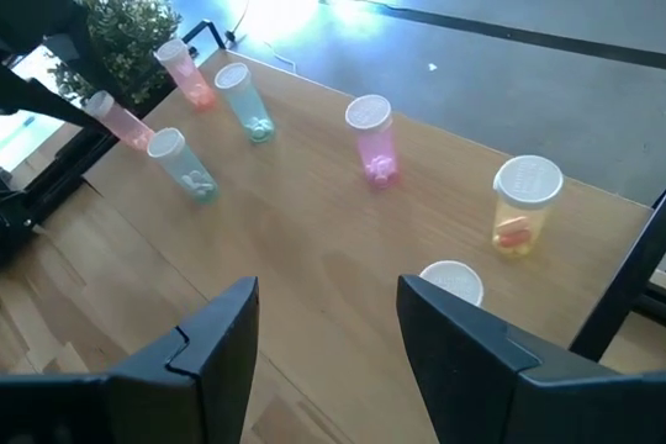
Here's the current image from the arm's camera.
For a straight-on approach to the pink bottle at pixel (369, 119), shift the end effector 1.2 inches right and 1.2 inches up.
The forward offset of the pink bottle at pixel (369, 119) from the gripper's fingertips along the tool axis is 5.5 inches.
